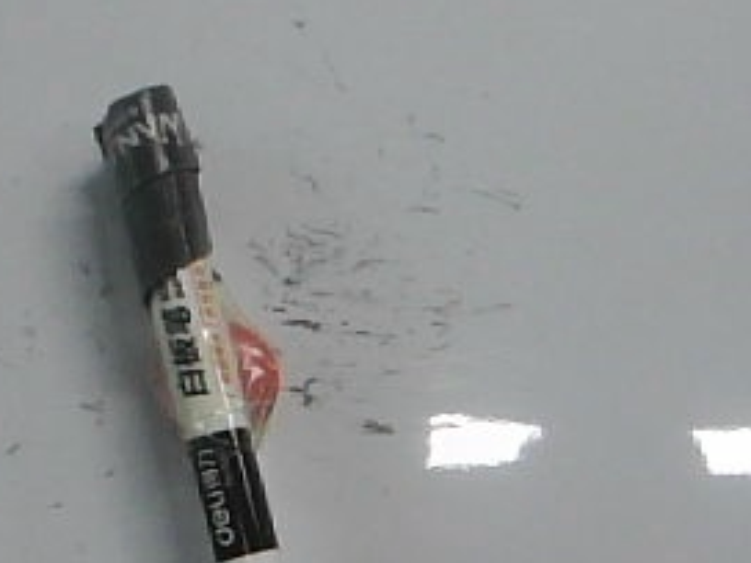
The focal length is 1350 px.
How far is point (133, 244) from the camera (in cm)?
30.3
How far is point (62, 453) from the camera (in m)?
0.324
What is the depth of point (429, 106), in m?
0.331
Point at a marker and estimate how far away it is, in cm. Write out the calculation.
Position in the image: (142, 136)
Opposite edges: (168, 384), (237, 365)
Apparent size = sqrt((237 - 168)**2 + (384 - 365)**2) = 72 px
Real size ~ 1.6 cm
Distance = focal length * real size / apparent size = 1350 * 1.6 / 72 = 30.0 cm
